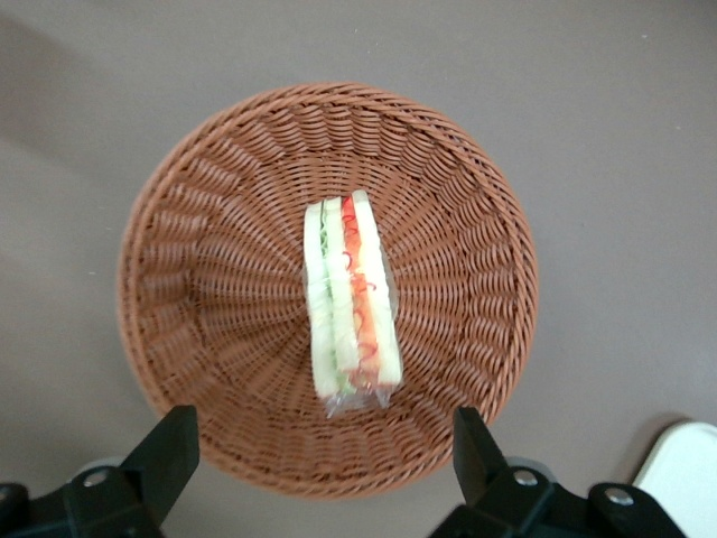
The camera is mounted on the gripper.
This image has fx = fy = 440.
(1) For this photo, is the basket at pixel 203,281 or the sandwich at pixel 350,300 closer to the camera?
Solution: The sandwich is nearer the lens.
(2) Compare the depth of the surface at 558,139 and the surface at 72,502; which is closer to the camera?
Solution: The surface at 72,502 is nearer.
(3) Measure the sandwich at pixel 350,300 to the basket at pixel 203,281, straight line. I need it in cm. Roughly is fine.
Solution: About 15 centimetres.
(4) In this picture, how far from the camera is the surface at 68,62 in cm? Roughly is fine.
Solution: About 33 centimetres from the camera.
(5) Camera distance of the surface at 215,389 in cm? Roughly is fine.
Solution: About 34 centimetres from the camera.
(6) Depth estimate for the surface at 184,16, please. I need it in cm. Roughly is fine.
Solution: That's 33 centimetres.
